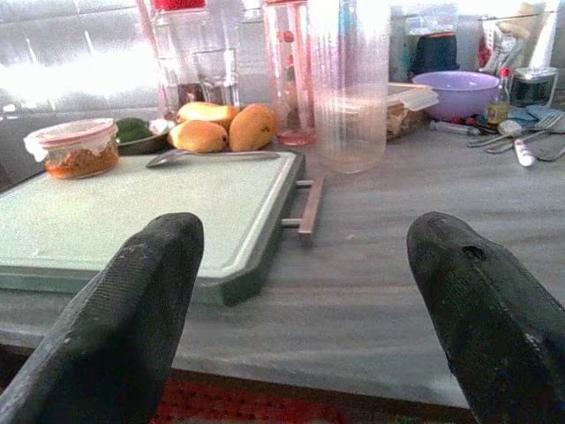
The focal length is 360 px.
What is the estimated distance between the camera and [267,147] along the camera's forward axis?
56.1 centimetres

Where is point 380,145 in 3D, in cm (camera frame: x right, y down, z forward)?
(11.8, -8.4, 45.4)

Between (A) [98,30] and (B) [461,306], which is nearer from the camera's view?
(B) [461,306]

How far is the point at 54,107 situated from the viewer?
993 mm

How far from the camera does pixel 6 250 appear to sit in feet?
1.043

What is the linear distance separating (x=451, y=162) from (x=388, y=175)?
3.22 inches

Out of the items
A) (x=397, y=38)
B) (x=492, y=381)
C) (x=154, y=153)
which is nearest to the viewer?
(x=492, y=381)

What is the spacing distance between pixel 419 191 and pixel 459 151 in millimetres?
130

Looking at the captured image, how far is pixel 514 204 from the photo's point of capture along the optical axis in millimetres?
334

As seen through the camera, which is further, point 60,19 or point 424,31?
point 60,19

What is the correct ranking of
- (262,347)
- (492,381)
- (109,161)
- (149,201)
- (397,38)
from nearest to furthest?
1. (492,381)
2. (262,347)
3. (149,201)
4. (109,161)
5. (397,38)

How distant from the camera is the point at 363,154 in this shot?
449 millimetres

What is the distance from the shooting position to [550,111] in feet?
1.793

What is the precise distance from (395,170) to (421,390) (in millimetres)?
290

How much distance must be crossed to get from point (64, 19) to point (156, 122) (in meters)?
0.467

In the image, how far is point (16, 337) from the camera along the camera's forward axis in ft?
0.836

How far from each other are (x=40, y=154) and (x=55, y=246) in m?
0.201

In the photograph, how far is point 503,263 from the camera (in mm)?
70

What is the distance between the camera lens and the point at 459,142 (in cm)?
49.1

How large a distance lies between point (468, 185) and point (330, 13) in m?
0.229

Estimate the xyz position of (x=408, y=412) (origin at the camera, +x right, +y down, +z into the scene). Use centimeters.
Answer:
(6.7, 11.0, 20.0)

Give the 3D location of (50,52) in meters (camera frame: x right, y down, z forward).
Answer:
(-0.600, -0.407, 0.911)

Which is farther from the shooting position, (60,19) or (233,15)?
(60,19)
